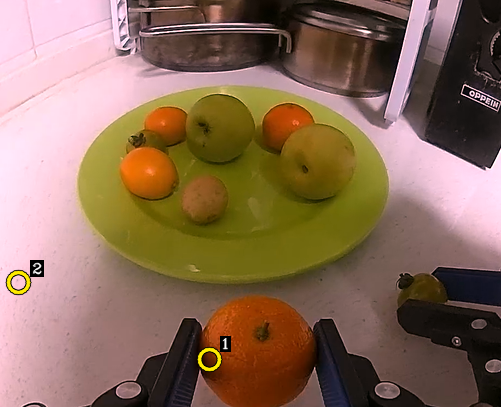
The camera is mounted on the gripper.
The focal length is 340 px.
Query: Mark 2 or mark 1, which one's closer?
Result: Mark 1.
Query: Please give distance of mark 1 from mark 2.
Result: About 152 millimetres.
